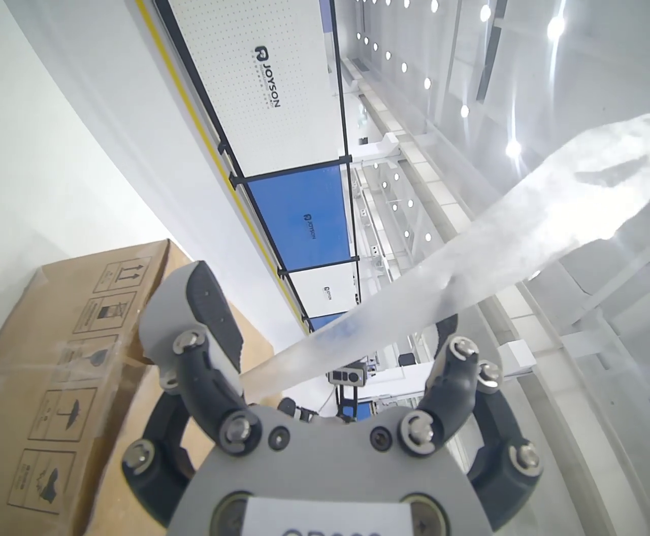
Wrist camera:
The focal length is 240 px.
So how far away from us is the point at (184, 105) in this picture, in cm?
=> 169.3 cm
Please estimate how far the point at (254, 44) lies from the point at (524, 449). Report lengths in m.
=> 2.294 m
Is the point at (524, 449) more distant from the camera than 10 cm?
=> No
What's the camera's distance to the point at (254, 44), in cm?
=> 159.6 cm
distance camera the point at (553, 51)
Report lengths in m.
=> 3.689 m
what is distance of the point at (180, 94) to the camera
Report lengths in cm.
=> 166.7 cm
